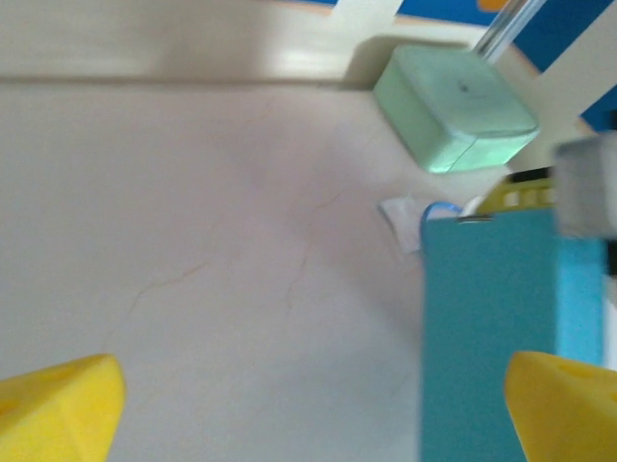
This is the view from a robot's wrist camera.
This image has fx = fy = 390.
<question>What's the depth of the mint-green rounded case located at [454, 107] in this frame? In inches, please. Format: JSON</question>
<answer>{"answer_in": 25.2}</answer>
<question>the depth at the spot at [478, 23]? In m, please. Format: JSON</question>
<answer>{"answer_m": 0.769}</answer>
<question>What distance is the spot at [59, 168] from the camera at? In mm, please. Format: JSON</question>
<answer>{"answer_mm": 438}</answer>
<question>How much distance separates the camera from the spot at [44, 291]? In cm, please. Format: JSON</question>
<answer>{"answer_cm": 36.6}</answer>
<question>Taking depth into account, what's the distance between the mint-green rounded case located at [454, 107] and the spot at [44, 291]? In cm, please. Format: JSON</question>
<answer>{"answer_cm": 61.9}</answer>
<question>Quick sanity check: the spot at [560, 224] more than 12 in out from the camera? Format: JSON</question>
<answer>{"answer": false}</answer>
